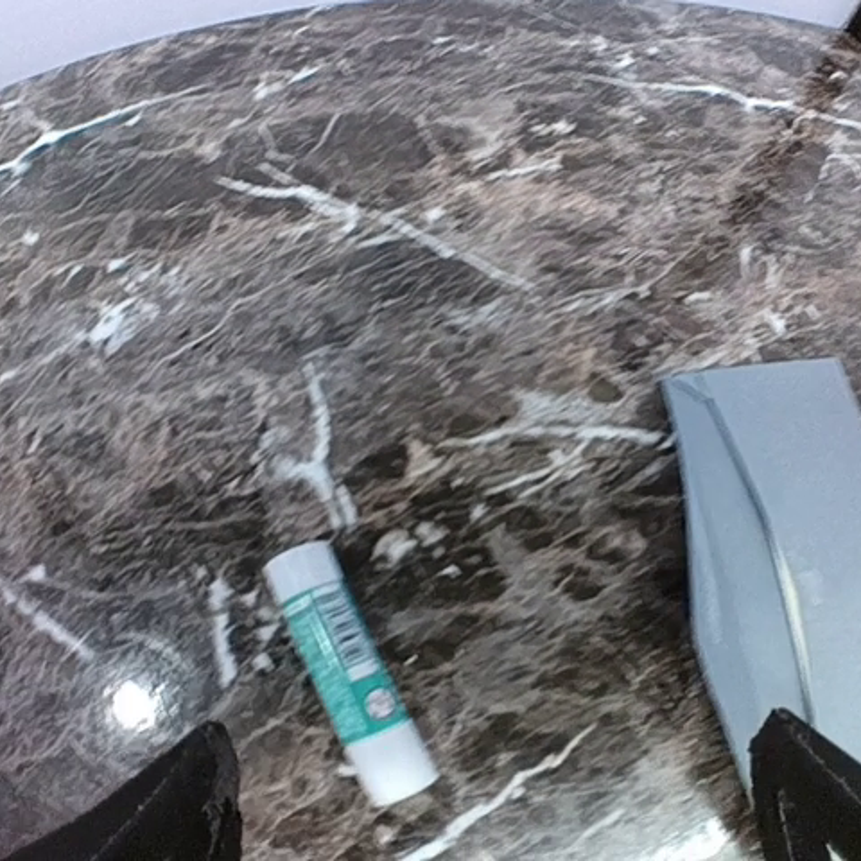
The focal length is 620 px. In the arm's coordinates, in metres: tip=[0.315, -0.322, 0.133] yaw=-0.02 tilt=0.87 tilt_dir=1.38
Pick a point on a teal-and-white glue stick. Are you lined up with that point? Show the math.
Teal-and-white glue stick: at (388, 757)
Going straight down, the gripper lands at: (432, 728)
Offset right in the image ≈ -0.016 m
Offset up in the image ≈ -0.009 m
Image right, in the arm's axes = (cos(yaw), sin(yaw)) = (cos(-0.02), sin(-0.02)) = (1.000, -0.020)
Image up, in the arm's axes = (-sin(yaw), cos(yaw)) = (0.020, 1.000)
Move = offset right × image right + offset up × image up = -0.016 × (1.000, -0.020) + (-0.009) × (0.020, 1.000) = (-0.016, -0.009) m
New position = tip + move = (0.315, -0.322) + (-0.016, -0.009) = (0.299, -0.331) m
Length of the move = √((-0.016)² + (-0.009)²) = 0.018 m
Lined up (within 0.02 m)? 0.018 < 0.02, so yes
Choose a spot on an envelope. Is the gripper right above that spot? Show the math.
Envelope: at (808, 614)
Going straight down, the gripper lands at: (432, 728)
Offset right in the image ≈ 0.161 m
Offset up in the image ≈ 0.035 m
Image right, in the arm's axes = (cos(yaw), sin(yaw)) = (cos(-0.02), sin(-0.02)) = (1.000, -0.020)
Image up, in the arm's axes = (-sin(yaw), cos(yaw)) = (0.020, 1.000)
Move = offset right × image right + offset up × image up = 0.161 × (1.000, -0.020) + 0.035 × (0.020, 1.000) = (0.162, 0.032) m
New position = tip + move = (0.315, -0.322) + (0.162, 0.032) = (0.477, -0.290) m
Length of the move = √(0.162² + 0.032²) = 0.165 m
Lined up (within 0.02 m)? 0.165 ≥ 0.02, so no
